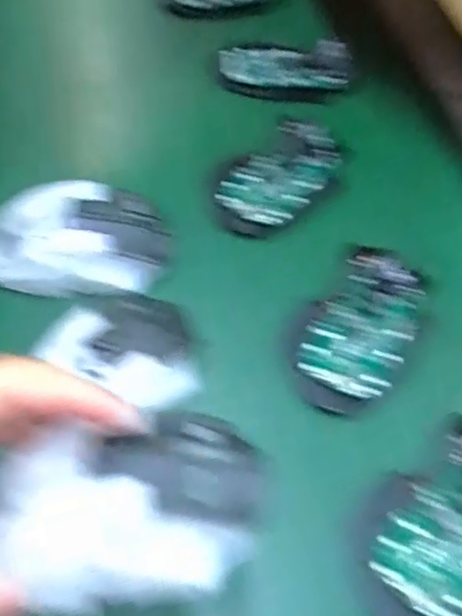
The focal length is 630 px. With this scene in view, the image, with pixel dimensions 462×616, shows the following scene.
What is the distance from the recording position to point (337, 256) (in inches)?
15.98

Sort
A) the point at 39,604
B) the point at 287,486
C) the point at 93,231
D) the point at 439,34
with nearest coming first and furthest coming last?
1. the point at 39,604
2. the point at 287,486
3. the point at 93,231
4. the point at 439,34

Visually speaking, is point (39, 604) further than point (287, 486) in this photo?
No

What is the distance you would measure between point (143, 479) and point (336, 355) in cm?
17.6

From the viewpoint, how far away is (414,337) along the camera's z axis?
37.1 cm

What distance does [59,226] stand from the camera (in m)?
0.368

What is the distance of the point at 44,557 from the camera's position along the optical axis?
205 millimetres

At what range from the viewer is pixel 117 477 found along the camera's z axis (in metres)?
0.216

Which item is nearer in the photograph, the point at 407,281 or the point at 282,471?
the point at 282,471

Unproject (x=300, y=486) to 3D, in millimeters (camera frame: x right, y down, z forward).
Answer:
(36, 92, 324)

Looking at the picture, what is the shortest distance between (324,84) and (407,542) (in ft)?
1.155

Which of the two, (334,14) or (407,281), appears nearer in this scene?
(407,281)

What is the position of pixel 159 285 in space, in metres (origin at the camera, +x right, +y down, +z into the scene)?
(-0.044, -0.014, 0.385)

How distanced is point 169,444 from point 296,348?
5.99 inches

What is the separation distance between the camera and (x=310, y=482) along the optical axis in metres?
0.325

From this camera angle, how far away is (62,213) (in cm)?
37.0

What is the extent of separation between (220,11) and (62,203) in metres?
0.284

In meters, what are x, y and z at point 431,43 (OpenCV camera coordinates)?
(0.169, -0.223, 0.521)

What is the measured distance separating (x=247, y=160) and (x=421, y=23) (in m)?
0.210

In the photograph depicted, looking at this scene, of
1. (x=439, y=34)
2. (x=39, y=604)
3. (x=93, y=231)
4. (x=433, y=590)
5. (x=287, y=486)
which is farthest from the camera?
(x=439, y=34)

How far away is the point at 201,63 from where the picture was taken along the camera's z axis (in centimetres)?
51.0

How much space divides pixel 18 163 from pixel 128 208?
199mm

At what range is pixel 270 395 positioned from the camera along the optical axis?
1.167 ft
